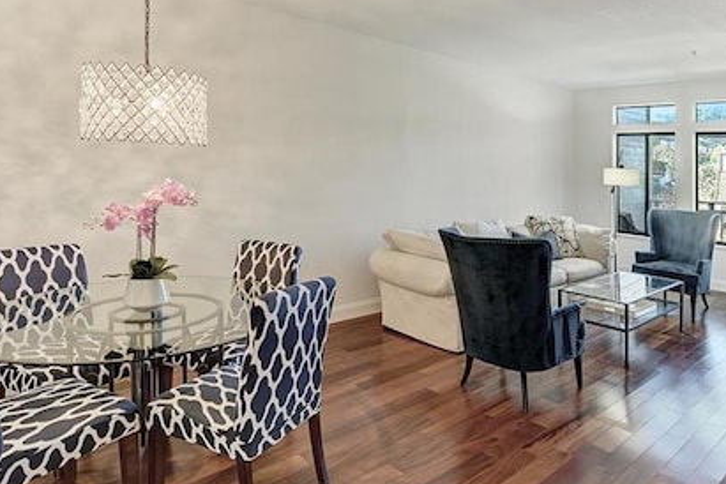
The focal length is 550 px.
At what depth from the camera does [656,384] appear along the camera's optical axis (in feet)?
11.5

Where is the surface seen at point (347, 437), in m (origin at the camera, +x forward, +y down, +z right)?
(3.06, 1.04, -0.06)

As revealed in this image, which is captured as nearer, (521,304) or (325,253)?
(521,304)

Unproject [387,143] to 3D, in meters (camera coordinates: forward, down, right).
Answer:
(5.41, -0.98, 0.26)

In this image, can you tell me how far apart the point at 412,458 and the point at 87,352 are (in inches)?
60.4

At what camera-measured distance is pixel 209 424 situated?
7.48 ft

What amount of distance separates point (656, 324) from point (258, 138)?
154 inches

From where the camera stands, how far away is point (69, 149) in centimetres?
373

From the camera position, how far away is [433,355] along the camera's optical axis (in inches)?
168

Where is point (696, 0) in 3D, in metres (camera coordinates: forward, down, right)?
(3.53, -1.74, 2.41)

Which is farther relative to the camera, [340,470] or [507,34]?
[507,34]

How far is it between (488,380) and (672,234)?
329 centimetres

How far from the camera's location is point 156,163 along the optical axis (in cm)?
407

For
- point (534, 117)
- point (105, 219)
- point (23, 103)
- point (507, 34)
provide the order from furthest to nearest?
1. point (534, 117)
2. point (507, 34)
3. point (23, 103)
4. point (105, 219)

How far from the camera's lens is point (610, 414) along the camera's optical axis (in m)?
3.12

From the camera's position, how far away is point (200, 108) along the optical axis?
291 centimetres

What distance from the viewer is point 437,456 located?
280cm

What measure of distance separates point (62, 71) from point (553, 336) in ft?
11.3

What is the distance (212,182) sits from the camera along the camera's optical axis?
4340mm

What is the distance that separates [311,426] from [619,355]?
2650 millimetres

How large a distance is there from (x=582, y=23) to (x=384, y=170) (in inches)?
89.6

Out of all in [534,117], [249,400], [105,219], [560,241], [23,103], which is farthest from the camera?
[534,117]

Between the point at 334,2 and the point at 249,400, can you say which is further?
the point at 334,2
